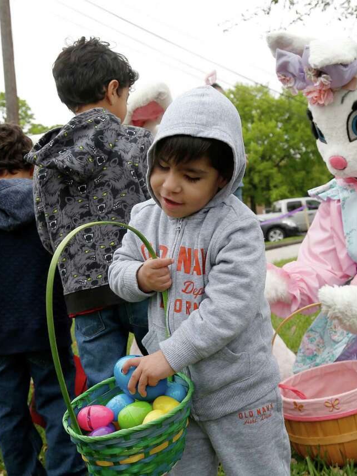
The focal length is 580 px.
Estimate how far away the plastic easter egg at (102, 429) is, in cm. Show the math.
Opposite edges: (89, 435), (115, 427)
Real span ≈ 7.6 cm
Span in pixels = √((115 − 89)² + (435 − 427)²) = 27 px
Distance from the camera = focal length × real span ÷ span in pixels = 580 × 7.6 ÷ 27 = 163.3 cm
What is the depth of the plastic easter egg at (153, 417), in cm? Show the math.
Opposite edges: (142, 423), (164, 412)
Real span ≈ 6.9 cm
Span in pixels = √((164 − 142)² + (423 − 412)²) = 25 px
Distance from the camera = focal length × real span ÷ span in pixels = 580 × 6.9 ÷ 25 = 160.1 cm
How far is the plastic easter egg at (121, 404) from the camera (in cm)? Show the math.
Opposite edges: (132, 398), (113, 419)
Real span ≈ 8.3 cm
Span in pixels = √((132 − 113)² + (419 − 398)²) = 28 px
Distance from the camera = focal length × real span ÷ span in pixels = 580 × 8.3 ÷ 28 = 171.9 cm
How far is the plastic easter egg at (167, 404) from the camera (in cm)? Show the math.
Opposite edges: (154, 399), (178, 406)
Real span ≈ 6.9 cm
Span in pixels = √((178 − 154)² + (406 − 399)²) = 25 px
Distance from the camera = focal length × real span ÷ span in pixels = 580 × 6.9 ÷ 25 = 160.1 cm
